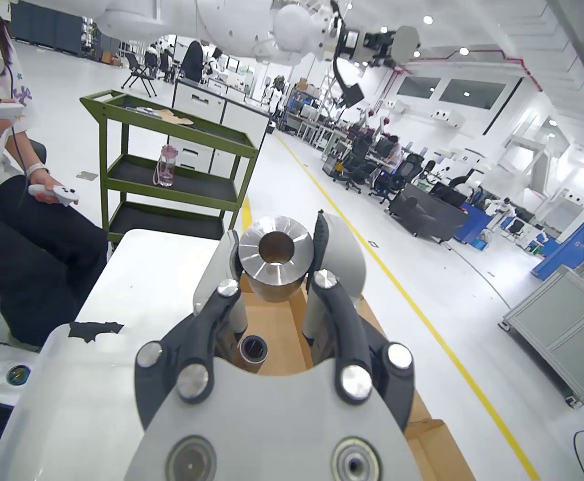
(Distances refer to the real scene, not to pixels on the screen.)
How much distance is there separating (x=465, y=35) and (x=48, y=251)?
6670 mm

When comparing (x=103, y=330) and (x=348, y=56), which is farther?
(x=348, y=56)

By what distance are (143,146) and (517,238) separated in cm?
770.7

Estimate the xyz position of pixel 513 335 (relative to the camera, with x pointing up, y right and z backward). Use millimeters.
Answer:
(-1046, 2293, -1987)

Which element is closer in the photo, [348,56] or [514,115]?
[348,56]

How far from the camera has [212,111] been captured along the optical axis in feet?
5.146

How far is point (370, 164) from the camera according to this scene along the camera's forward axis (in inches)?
160.69

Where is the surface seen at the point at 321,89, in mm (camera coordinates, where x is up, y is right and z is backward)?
(3856, 947, -5788)

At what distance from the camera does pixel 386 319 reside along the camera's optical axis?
1.541 meters

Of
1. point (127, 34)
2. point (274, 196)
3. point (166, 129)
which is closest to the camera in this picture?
point (127, 34)

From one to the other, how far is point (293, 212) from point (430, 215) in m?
2.060

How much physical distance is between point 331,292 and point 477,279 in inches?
147.29

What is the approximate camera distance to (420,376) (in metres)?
1.246

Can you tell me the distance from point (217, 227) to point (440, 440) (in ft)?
4.744

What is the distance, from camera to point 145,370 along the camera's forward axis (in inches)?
2.51

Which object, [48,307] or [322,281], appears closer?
[322,281]

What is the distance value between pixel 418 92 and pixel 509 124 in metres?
2.493

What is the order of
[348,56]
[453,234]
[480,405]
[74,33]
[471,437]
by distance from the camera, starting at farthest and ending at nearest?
[74,33] → [453,234] → [480,405] → [471,437] → [348,56]

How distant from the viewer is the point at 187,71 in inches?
157.09

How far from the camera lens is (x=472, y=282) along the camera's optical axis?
262.4 centimetres

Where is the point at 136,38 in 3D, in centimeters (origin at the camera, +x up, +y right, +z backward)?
(35.1, -27.2, -36.8)

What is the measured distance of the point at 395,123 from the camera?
6261 millimetres

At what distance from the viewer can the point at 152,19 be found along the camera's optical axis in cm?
33.9
